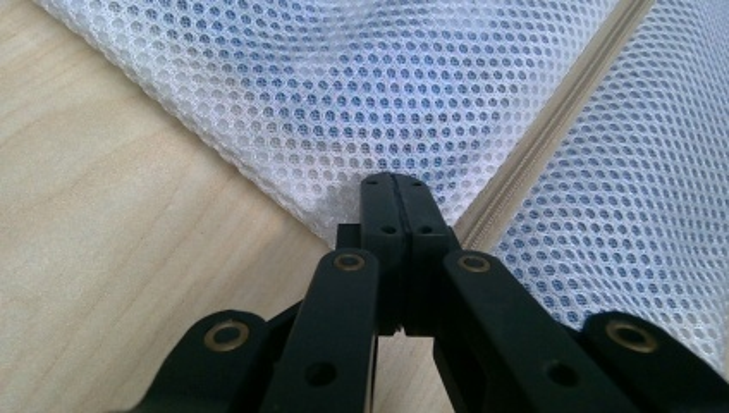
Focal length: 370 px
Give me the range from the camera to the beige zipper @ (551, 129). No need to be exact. 13 cm.
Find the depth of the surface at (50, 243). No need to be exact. 9 cm.
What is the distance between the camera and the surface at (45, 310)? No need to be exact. 9 cm.
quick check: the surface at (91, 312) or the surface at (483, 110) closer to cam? The surface at (91, 312).
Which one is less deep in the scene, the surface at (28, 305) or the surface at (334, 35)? The surface at (28, 305).
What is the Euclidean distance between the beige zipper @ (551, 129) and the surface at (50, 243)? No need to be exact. 15 cm.
